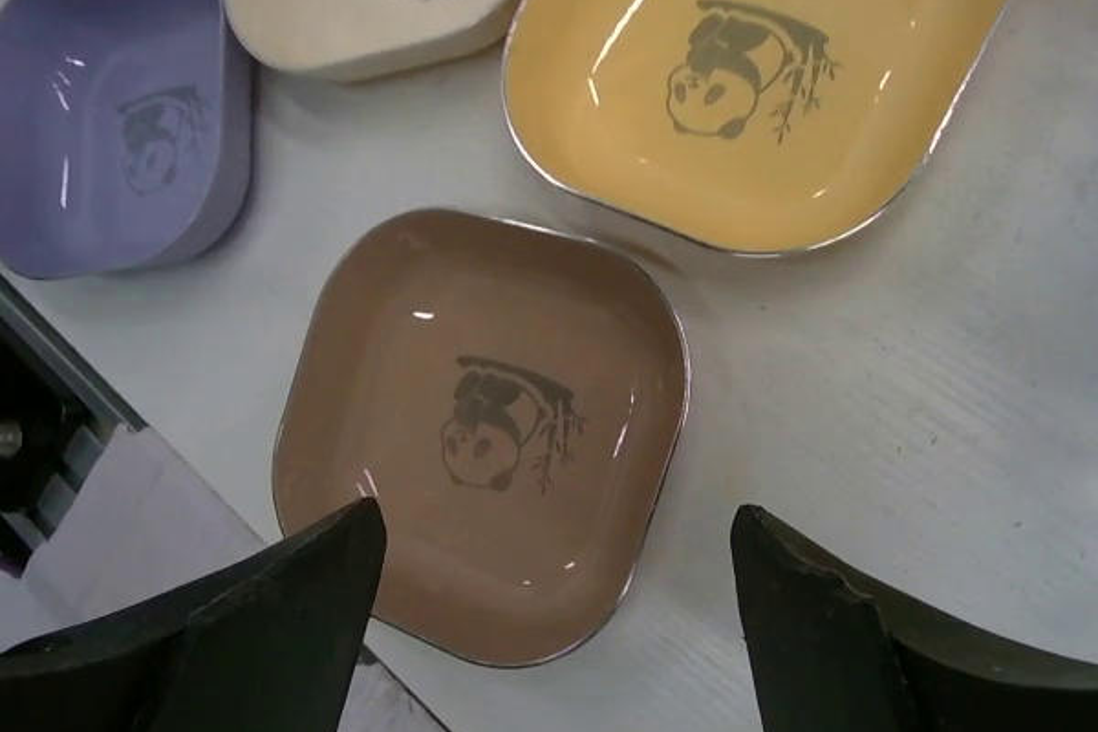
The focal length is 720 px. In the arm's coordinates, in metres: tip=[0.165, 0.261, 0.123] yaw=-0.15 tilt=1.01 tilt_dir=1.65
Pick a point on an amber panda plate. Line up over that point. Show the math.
Amber panda plate: at (751, 121)
Spot straight below the gripper: (670, 515)
Error right in the picture ≈ 0.030 m
Error up in the picture ≈ 0.137 m
Picture right, in the arm's axes = (cos(yaw), sin(yaw)) = (cos(-0.15), sin(-0.15)) = (0.989, -0.149)
Picture up, in the arm's axes = (-sin(yaw), cos(yaw)) = (0.149, 0.989)
Move = error right × picture right + error up × picture up = 0.030 × (0.989, -0.149) + 0.137 × (0.149, 0.989) = (0.050, 0.131) m
New position = tip + move = (0.165, 0.261) + (0.050, 0.131) = (0.215, 0.392) m
Length of the move = √(0.050² + 0.131²) = 0.140 m
Lined up to begin with (within 0.02 m)? 0.140 ≥ 0.02, so no
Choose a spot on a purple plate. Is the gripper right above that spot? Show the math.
Purple plate: at (123, 85)
Spot straight below the gripper: (670, 515)
Error right in the picture ≈ -0.272 m
Error up in the picture ≈ 0.207 m
Picture right, in the arm's axes = (cos(yaw), sin(yaw)) = (cos(-0.15), sin(-0.15)) = (0.989, -0.149)
Picture up, in the arm's axes = (-sin(yaw), cos(yaw)) = (0.149, 0.989)
Move = error right × picture right + error up × picture up = -0.272 × (0.989, -0.149) + 0.207 × (0.149, 0.989) = (-0.238, 0.245) m
New position = tip + move = (0.165, 0.261) + (-0.238, 0.245) = (-0.073, 0.506) m
Length of the move = √((-0.238)² + 0.245²) = 0.342 m
Lined up (within 0.02 m)? 0.342 ≥ 0.02, so no
